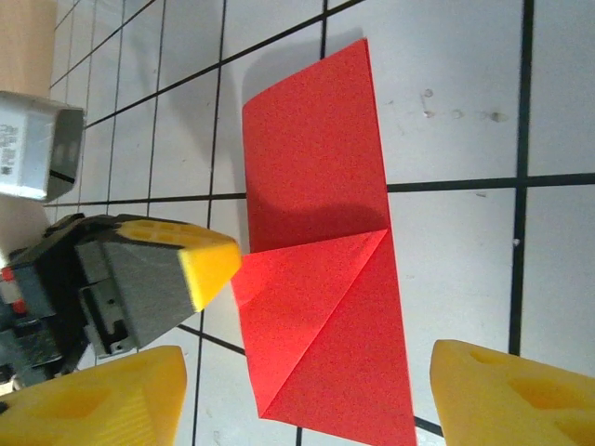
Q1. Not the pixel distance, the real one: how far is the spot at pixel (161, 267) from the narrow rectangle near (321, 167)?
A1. roughly 9.6 cm

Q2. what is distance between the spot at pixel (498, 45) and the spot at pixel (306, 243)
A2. Somewhere around 12.5 cm.

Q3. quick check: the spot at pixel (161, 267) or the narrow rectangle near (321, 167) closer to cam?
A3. That's the spot at pixel (161, 267).

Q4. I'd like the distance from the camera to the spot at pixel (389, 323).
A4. 16.6 cm.

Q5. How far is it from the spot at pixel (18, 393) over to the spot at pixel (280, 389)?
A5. They're about 15.9 cm apart.

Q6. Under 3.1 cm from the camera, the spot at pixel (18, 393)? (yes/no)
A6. no

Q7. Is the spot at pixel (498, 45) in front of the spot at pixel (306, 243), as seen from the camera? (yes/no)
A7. yes

